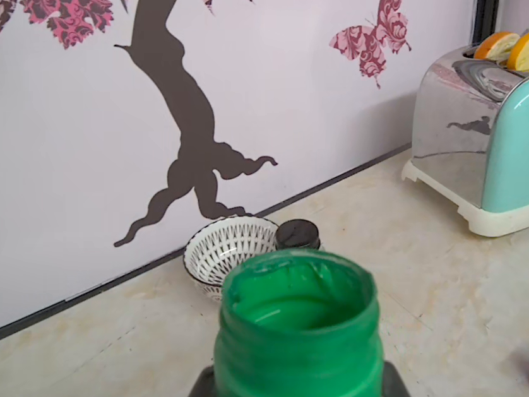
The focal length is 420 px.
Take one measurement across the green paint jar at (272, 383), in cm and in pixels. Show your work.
Real span ≈ 3.0 cm
Edge pixels: (215, 383), (380, 383)
Span in the image = 380 - 215 = 165 px
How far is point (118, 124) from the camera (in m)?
0.510
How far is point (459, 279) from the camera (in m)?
0.488
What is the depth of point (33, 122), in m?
0.457
